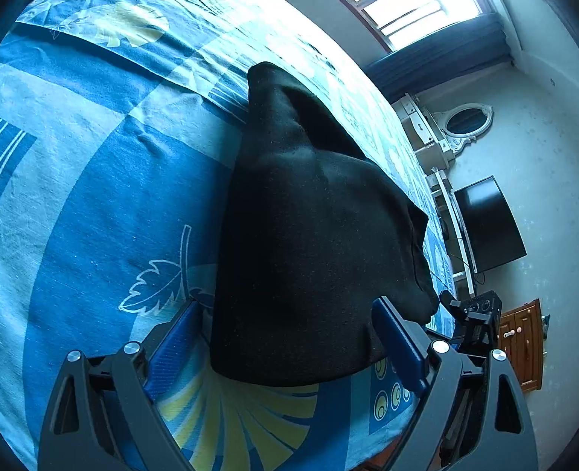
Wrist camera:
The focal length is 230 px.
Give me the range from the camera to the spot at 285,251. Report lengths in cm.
11.1

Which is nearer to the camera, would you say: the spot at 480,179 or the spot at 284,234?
spot at 284,234

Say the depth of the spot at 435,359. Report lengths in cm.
6.4

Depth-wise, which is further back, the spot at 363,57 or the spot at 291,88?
spot at 363,57

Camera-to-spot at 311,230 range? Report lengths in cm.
12.4

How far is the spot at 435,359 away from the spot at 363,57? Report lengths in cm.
327.5

